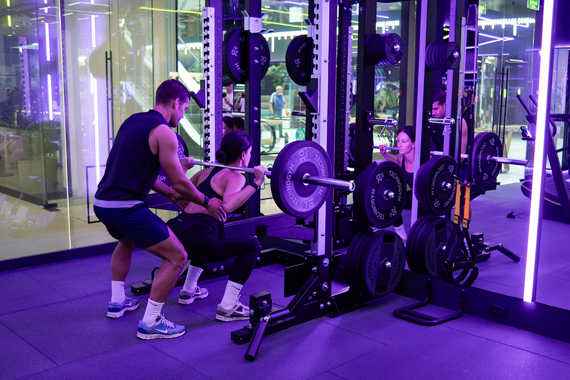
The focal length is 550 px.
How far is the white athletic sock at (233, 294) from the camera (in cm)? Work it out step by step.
Endpoints: (235, 282), (225, 309)
True span ≈ 18.2 cm
Span in pixels = √((235 − 225)² + (309 − 282)²) = 29 px
Depth = focal length × true span ÷ span in pixels = 550 × 18.2 ÷ 29 = 345.2 cm
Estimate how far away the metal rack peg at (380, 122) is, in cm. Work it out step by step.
Endpoints: (367, 120), (397, 122)
True span ≈ 20.1 cm
Span in pixels = √((397 − 367)² + (122 − 120)²) = 30 px
Depth = focal length × true span ÷ span in pixels = 550 × 20.1 ÷ 30 = 368.5 cm
